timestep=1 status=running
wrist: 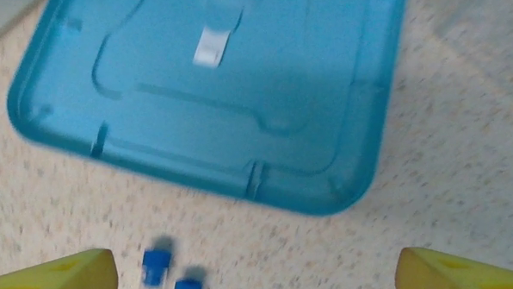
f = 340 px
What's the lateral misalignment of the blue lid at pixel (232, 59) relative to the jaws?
Left: 0.015 metres.

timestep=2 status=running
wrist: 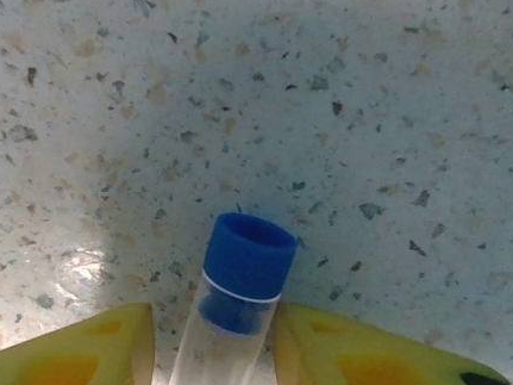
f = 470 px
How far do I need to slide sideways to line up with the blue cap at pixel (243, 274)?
Right: 0.005 metres.

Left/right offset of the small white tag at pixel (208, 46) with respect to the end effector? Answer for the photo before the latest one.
Left: 0.032 metres.

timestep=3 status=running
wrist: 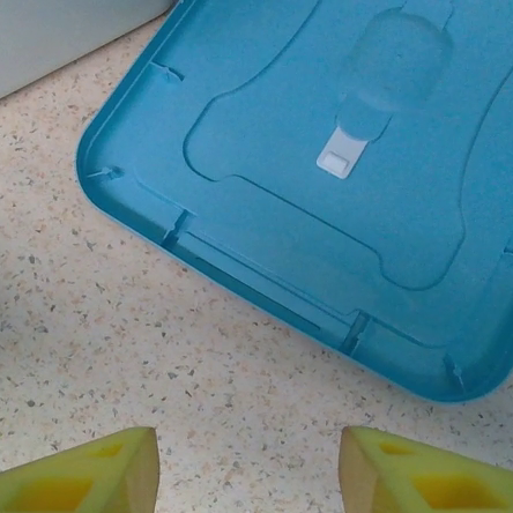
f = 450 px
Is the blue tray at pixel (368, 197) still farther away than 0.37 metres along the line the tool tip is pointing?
No.

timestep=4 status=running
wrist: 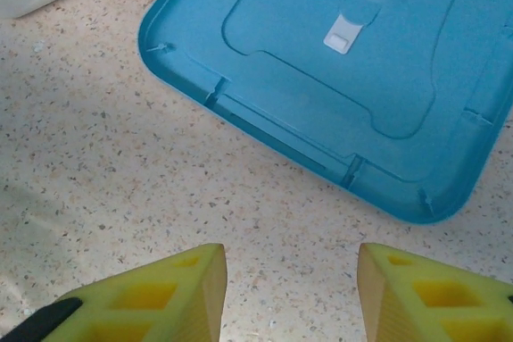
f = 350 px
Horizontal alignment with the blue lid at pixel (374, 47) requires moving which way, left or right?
Right.

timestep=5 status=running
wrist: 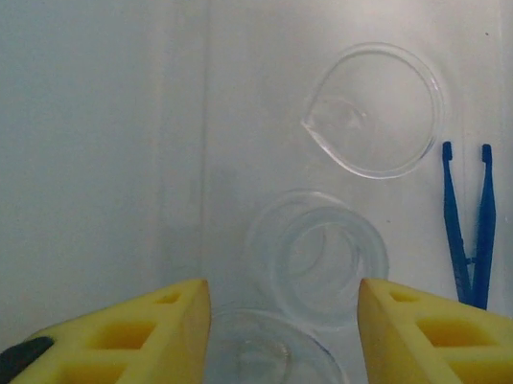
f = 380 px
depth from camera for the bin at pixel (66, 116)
0.175 metres.

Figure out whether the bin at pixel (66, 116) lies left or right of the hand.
Left.

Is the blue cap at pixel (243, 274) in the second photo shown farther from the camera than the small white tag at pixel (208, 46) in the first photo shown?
No.

